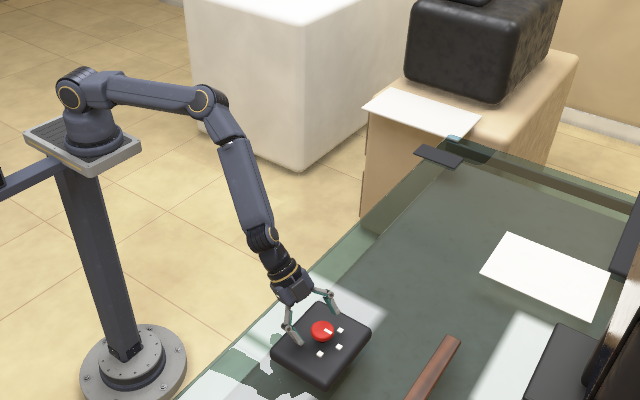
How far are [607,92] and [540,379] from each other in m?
2.73

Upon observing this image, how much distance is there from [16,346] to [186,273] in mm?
677

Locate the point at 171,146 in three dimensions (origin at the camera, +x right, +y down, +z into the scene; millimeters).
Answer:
(-853, -307, 3166)

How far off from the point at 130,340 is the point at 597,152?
277.6cm

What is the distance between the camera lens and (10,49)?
4196 millimetres

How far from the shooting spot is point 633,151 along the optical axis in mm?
3272

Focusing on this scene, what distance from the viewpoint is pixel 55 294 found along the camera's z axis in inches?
88.34

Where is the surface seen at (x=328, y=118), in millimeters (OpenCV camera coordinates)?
(46, -440, 2977)

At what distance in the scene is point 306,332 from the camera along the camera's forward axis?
45.99 inches

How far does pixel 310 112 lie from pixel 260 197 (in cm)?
179.0

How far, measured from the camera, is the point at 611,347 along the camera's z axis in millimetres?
720

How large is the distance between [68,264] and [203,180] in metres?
0.80

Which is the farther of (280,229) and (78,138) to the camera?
(280,229)

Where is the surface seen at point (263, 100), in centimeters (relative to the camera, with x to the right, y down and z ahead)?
(-29.0, -51.1, 283.2)

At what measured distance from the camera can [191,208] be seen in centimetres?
271.7

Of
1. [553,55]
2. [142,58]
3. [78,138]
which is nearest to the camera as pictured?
[78,138]

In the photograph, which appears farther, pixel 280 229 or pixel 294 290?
pixel 280 229

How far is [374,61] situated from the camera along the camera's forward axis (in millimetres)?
3175

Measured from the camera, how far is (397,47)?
3359 millimetres

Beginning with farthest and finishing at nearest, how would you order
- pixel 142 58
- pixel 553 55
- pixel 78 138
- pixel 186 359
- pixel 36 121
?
pixel 142 58 → pixel 36 121 → pixel 553 55 → pixel 186 359 → pixel 78 138

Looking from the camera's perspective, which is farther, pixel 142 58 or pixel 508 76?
pixel 142 58

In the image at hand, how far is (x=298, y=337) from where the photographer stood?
1116 mm

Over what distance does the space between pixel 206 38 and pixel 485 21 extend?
4.850 feet
